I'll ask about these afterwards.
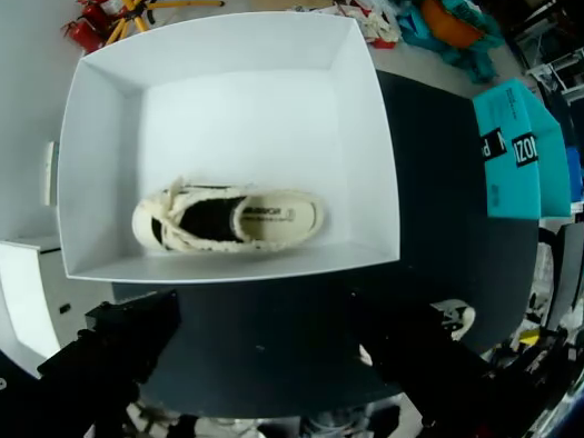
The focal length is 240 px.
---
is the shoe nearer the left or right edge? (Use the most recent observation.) Left
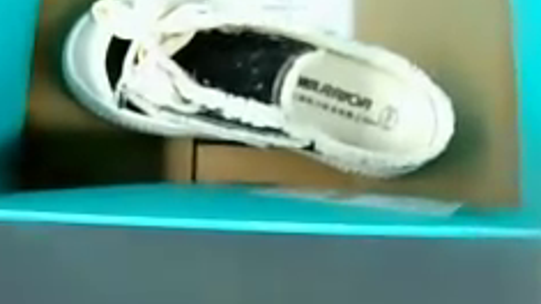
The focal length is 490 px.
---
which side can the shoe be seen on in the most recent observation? Left
